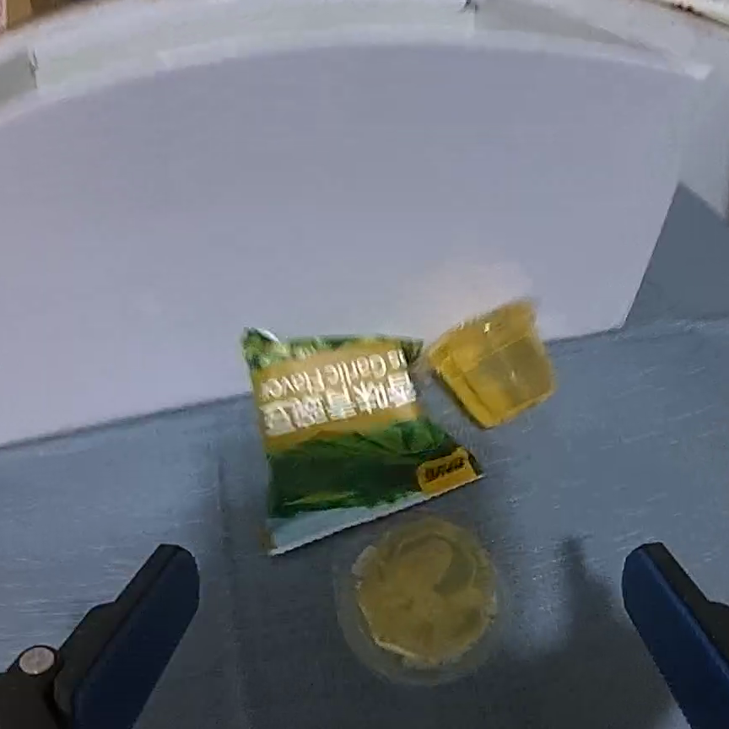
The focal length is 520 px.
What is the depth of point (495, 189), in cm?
14.3
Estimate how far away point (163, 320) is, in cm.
14.4
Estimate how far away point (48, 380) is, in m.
0.145
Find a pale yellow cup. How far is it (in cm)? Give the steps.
Location: (492, 360)
Opposite edges: (473, 319), (520, 412)
Size in pixels = √((520 − 473)² + (412 − 319)²) = 104 px
Physical size ≈ 3.6 cm
Distance from the camera = focal length × physical size ÷ size in pixels = 520 × 3.6 ÷ 104 = 18.0 cm
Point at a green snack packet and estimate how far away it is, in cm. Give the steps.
Location: (356, 452)
Opposite edges: (352, 338), (375, 517)
Size in pixels = √((375 − 352)² + (517 − 338)²) = 180 px
Physical size ≈ 5.6 cm
Distance from the camera = focal length × physical size ÷ size in pixels = 520 × 5.6 ÷ 180 = 16.2 cm
